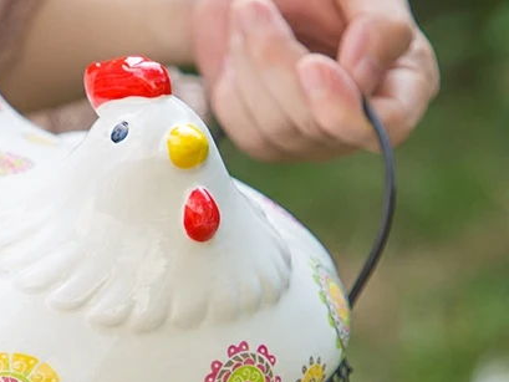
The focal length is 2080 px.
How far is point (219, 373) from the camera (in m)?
0.636
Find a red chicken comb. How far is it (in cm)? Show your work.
Location: (125, 80)
Edges: (84, 83), (169, 76)
Apparent size = sqrt((169 - 84)^2 + (83 - 76)^2) = 85 px
Actual size ≈ 2.7 cm
Distance from the camera = focal length * actual size / apparent size = 2080 * 2.7 / 85 = 66.1 cm
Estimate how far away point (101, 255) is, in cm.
63.4
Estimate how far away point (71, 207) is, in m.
0.641
